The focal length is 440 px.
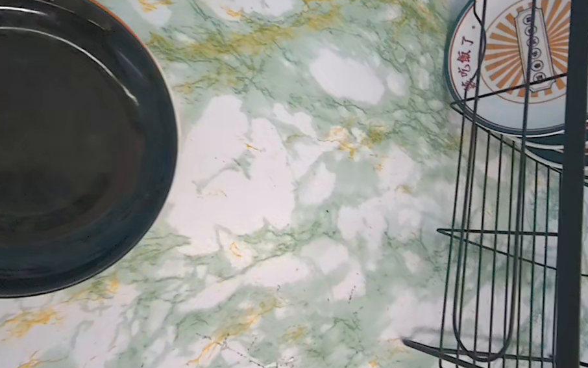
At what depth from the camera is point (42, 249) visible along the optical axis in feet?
0.75

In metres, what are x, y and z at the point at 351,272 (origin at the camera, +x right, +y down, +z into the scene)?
(0.051, 0.071, 0.383)

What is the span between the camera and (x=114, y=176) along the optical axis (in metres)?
0.26

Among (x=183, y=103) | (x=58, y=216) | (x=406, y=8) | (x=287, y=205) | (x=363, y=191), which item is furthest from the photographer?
(x=406, y=8)

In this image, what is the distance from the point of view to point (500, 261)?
20.26 inches

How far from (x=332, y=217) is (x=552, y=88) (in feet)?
0.83

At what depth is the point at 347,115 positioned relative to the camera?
0.39 metres

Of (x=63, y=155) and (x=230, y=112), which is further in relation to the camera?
(x=230, y=112)

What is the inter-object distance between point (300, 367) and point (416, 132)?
239 mm

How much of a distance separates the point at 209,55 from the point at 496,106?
11.61 inches

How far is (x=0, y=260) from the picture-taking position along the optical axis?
216mm

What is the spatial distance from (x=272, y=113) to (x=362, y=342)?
202 millimetres

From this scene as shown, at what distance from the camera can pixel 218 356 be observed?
310mm

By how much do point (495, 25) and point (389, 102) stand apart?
6.01 inches

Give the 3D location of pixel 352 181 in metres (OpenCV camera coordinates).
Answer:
(0.053, -0.004, 0.390)

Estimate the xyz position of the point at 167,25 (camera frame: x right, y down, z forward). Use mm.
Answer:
(-88, -104, 300)

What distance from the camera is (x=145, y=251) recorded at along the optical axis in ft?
0.94

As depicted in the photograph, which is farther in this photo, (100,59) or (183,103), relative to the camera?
(183,103)

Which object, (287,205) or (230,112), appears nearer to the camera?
(230,112)

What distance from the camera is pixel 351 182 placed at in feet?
1.27

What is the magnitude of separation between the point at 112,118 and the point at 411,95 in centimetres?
29.3

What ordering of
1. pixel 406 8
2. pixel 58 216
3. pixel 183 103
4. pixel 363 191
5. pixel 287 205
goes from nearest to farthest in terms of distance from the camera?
1. pixel 58 216
2. pixel 183 103
3. pixel 287 205
4. pixel 363 191
5. pixel 406 8

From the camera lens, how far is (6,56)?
0.777ft
